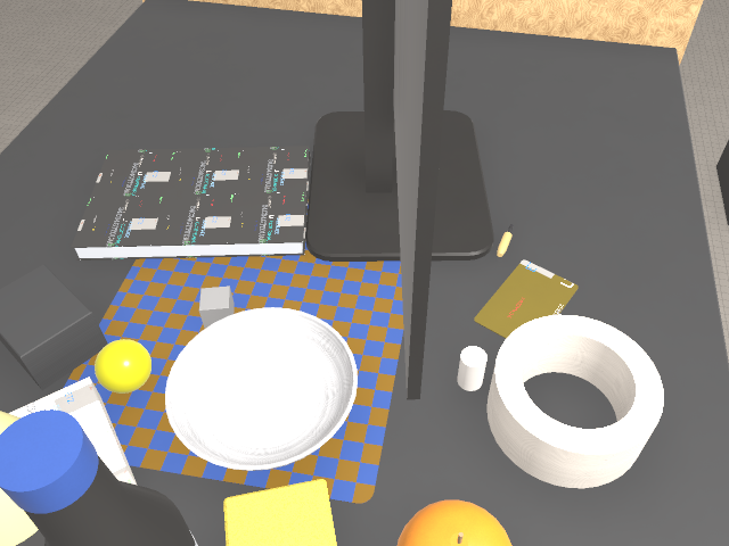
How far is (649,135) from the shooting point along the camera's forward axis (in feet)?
2.35

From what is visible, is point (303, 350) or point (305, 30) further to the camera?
point (305, 30)

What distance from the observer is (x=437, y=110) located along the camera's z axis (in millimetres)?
257

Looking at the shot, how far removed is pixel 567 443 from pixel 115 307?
374mm

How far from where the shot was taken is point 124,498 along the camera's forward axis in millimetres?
265

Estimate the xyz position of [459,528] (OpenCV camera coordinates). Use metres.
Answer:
(0.053, 0.142, 0.375)

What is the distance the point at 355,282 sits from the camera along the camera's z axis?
583 mm

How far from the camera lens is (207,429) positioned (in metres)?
0.48

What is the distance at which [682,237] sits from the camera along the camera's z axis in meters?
0.61

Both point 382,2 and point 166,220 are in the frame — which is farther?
point 166,220

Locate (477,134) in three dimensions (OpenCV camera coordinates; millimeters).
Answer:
(121, -148, 724)

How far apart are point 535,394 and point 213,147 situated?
42.1 cm

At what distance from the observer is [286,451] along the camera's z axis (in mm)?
467

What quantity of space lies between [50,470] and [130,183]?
18.52 inches

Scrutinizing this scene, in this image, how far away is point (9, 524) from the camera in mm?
310

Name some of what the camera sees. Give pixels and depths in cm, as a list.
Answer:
- monitor [369, 204]: 63.6 cm
- bowl [261, 388]: 50.8 cm
- book [197, 204]: 63.0 cm

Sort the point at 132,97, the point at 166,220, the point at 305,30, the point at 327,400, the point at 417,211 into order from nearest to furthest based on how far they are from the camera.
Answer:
the point at 417,211 → the point at 327,400 → the point at 166,220 → the point at 132,97 → the point at 305,30

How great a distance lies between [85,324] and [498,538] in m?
0.33
